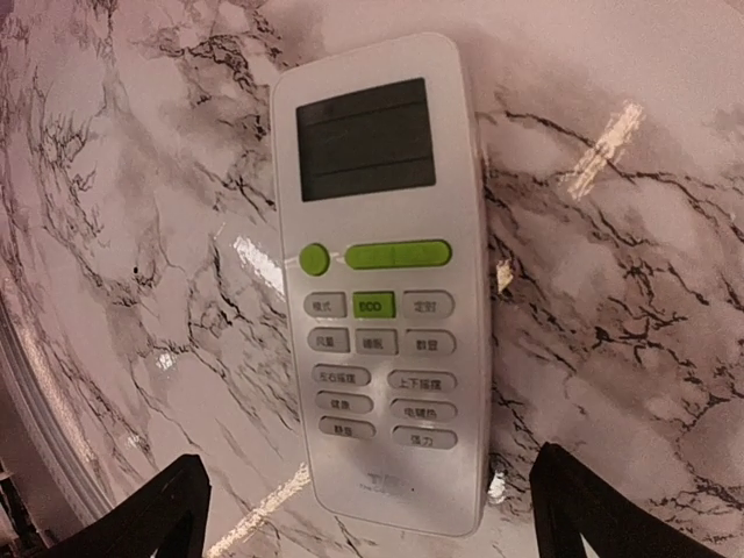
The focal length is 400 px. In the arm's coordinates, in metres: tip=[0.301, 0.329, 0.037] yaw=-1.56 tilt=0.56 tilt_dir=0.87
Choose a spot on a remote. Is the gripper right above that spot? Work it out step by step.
Remote: at (378, 279)
Going straight down, the gripper lands at: (387, 456)
Gap right in the picture: about -0.002 m
Gap up in the picture: about 0.050 m
Picture right, in the arm's axes = (cos(yaw), sin(yaw)) = (cos(-1.56), sin(-1.56)) = (0.011, -1.000)
Picture up, in the arm's axes = (-sin(yaw), cos(yaw)) = (1.000, 0.011)
Move = gap right * picture right + gap up * picture up = -0.002 * (0.011, -1.000) + 0.050 * (1.000, 0.011) = (0.050, 0.003) m
New position = tip + move = (0.301, 0.329) + (0.050, 0.003) = (0.351, 0.332) m
Length of the move = sqrt(0.050^2 + 0.003^2) = 0.050 m
Lined up (within 0.02 m)? 0.050 >= 0.02, so no
